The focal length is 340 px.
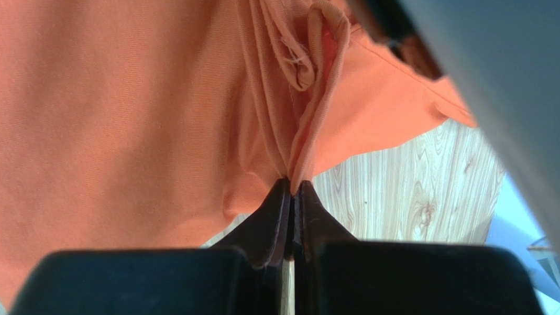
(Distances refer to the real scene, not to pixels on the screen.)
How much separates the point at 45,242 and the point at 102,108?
0.066 meters

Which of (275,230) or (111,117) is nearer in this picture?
(275,230)

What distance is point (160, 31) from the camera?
0.433ft

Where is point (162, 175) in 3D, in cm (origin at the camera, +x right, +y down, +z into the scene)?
(-5.6, 0.8, 16.3)

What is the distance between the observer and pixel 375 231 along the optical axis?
0.301 m

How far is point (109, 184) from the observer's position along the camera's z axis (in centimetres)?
15.3

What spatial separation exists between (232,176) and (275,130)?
0.052m

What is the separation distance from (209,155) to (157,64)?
1.96 inches

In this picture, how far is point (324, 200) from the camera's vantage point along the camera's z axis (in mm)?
246

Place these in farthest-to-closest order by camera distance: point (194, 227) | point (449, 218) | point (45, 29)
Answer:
point (449, 218) → point (194, 227) → point (45, 29)

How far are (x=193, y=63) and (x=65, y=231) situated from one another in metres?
0.094

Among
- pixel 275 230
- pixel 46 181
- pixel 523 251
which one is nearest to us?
pixel 275 230

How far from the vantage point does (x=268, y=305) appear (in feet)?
0.182

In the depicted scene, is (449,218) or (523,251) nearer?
(449,218)

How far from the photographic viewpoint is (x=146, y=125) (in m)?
0.149

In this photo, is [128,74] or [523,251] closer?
[128,74]

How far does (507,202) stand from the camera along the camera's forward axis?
16.59 inches

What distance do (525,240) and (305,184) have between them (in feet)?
1.386

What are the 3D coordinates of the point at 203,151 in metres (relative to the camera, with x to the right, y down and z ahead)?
(-0.037, -0.003, 0.166)

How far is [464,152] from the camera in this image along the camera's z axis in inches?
12.98

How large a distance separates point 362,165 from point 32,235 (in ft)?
0.652

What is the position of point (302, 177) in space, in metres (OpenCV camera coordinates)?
(0.009, 0.008, 0.136)

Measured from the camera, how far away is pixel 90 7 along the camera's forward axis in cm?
11.7
